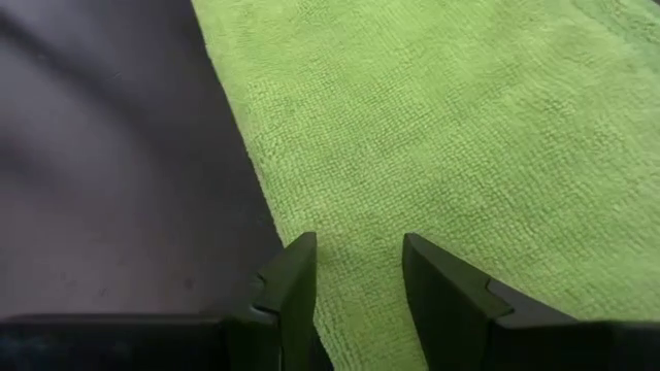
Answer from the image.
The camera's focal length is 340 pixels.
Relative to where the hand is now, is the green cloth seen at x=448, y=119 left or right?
right
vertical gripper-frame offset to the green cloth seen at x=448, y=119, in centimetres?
3.6 cm up
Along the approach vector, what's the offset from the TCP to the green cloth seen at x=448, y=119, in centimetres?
2.8 cm
